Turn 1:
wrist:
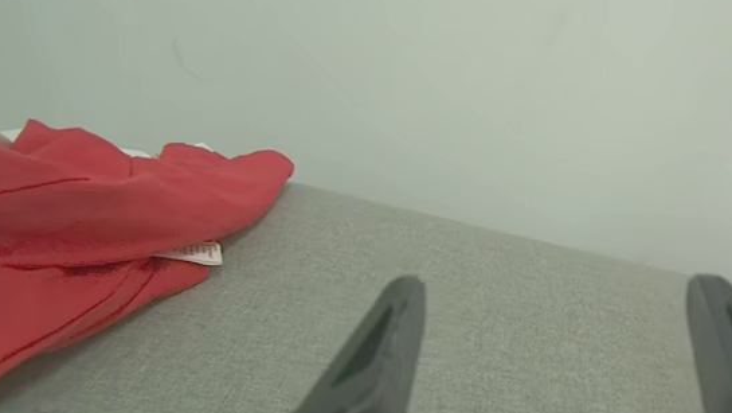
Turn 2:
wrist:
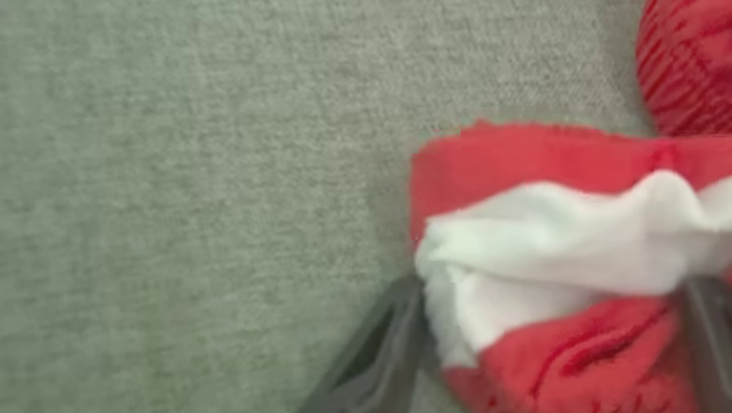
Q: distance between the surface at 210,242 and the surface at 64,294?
0.7 inches
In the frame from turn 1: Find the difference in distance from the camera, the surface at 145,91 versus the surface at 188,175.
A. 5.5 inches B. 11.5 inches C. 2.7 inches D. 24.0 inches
B. 11.5 inches
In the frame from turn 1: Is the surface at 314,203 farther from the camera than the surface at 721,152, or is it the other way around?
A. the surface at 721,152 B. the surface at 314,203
A. the surface at 721,152
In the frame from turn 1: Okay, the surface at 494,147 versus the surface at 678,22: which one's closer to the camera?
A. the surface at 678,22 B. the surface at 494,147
A. the surface at 678,22
